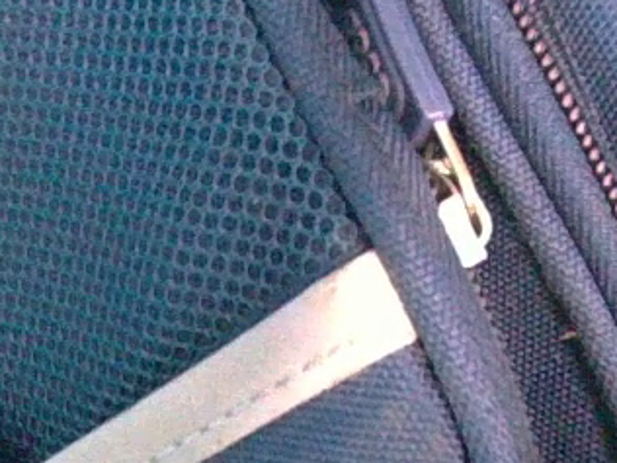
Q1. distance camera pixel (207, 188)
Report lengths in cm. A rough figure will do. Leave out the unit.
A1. 8

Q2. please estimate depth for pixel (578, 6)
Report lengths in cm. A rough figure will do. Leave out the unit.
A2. 9

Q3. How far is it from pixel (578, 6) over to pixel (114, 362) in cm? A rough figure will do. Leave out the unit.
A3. 7

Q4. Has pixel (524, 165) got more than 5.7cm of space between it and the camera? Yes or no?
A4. Yes.

